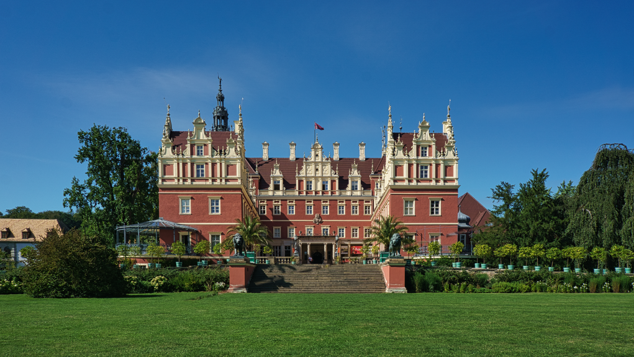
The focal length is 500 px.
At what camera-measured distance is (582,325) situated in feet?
40.3

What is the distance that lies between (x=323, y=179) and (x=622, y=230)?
116 ft

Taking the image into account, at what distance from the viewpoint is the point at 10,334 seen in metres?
10.7

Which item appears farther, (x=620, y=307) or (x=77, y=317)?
(x=620, y=307)

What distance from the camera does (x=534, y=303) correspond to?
1856 cm

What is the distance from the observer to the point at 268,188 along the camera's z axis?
6303 cm

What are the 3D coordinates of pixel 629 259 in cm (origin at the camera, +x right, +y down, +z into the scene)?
(1990, 517, 3211)

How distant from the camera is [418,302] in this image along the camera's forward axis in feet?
65.6

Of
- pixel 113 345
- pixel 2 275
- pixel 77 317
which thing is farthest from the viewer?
pixel 2 275

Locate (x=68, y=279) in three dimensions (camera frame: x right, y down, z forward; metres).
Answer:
(-10.60, 4.32, 21.53)

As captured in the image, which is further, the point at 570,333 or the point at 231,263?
the point at 231,263

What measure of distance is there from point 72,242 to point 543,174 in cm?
3257

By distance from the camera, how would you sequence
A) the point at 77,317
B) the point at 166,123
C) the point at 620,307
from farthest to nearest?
the point at 166,123
the point at 620,307
the point at 77,317

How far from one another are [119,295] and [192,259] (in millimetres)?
18074

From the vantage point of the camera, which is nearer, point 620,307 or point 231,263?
point 620,307

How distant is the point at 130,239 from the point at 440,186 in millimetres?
28772

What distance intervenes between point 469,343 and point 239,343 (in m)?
4.53

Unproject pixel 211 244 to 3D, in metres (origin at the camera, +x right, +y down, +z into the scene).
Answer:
(-9.35, 5.88, 44.68)

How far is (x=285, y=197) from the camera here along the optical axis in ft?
202

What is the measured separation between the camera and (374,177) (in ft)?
207

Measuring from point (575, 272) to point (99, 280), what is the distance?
87.7 feet

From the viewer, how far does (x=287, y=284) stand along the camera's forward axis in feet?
100

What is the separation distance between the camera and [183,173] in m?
46.4
